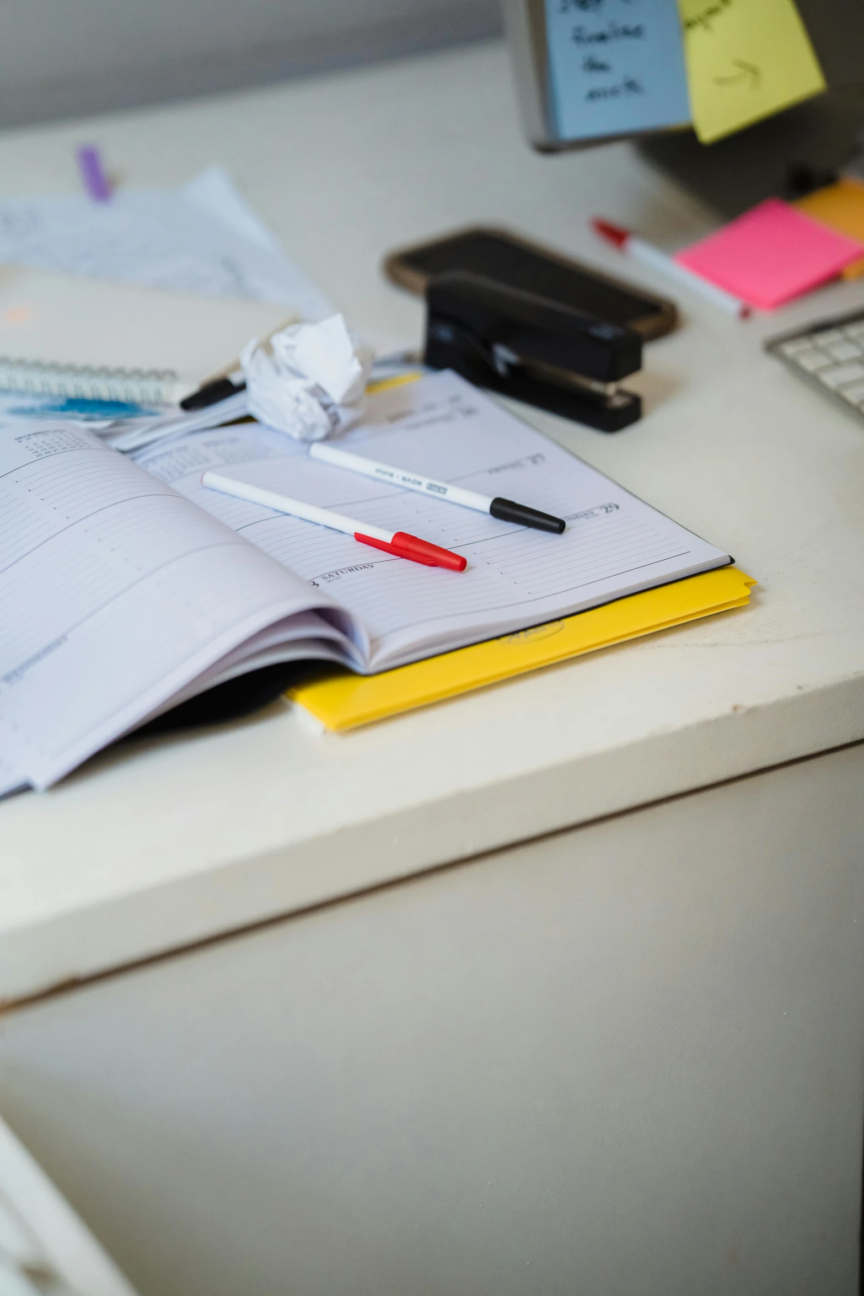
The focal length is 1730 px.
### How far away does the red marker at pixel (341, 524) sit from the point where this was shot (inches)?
roughly 32 inches

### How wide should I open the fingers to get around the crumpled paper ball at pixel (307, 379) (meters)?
roughly 0.07 meters

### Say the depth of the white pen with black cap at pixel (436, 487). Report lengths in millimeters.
roughly 846 millimeters

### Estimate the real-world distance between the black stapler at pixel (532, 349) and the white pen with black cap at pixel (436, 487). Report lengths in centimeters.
roughly 14 centimeters

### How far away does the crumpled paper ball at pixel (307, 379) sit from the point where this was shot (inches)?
roughly 35 inches

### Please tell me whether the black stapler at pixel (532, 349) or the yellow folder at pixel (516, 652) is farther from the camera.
the black stapler

